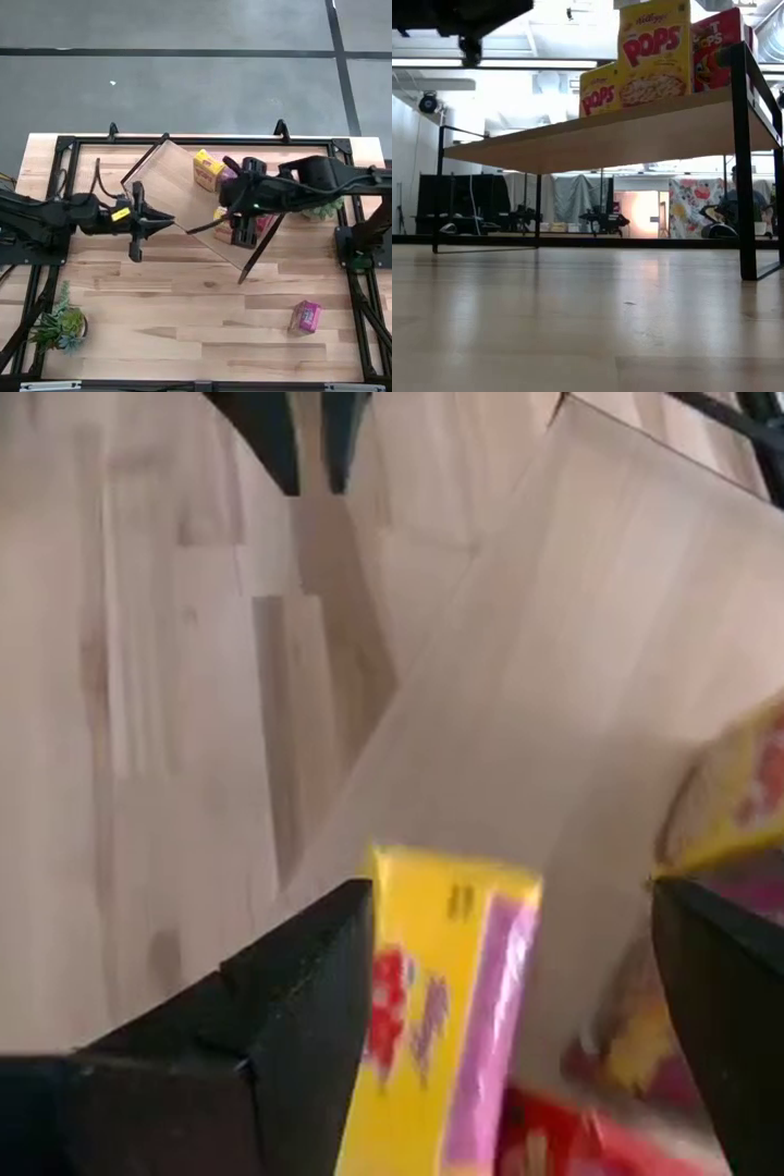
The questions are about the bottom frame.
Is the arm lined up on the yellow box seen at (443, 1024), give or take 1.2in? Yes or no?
no
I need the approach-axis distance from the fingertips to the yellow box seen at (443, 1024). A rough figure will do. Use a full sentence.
Depth-wise, along the approach, the yellow box seen at (443, 1024) lies in front of the fingers by 1in.
